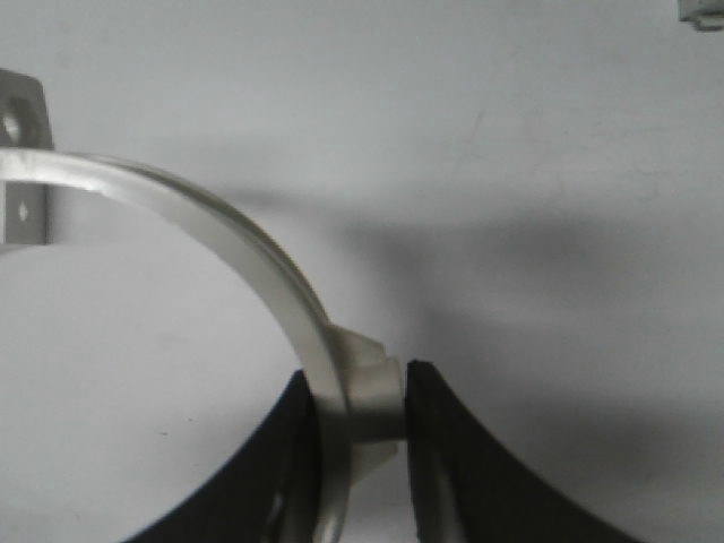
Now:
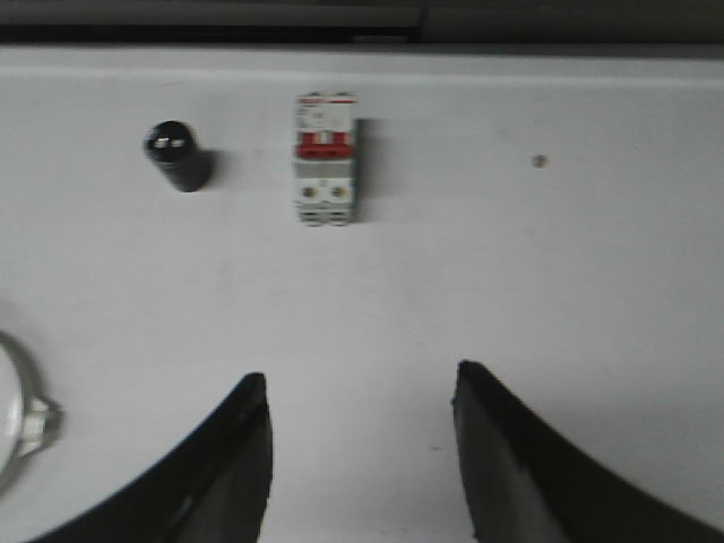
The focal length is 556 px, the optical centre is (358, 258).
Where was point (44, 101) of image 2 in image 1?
out of view
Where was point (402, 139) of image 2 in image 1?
out of view
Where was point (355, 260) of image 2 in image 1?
out of view
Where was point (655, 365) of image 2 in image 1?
out of view
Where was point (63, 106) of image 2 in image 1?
out of view
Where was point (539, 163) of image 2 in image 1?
out of view
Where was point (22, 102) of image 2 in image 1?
out of view
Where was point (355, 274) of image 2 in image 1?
out of view
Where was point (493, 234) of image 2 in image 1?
out of view
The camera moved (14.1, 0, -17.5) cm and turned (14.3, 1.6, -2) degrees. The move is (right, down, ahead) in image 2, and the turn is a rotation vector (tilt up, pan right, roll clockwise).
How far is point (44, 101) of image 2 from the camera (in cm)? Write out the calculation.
Same point in image 1: out of view, so can't triangulate
Depth by eye ≈ 40.1 cm
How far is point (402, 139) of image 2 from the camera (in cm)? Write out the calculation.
Same point in image 1: out of view, so can't triangulate
Depth by eye ≈ 39.9 cm
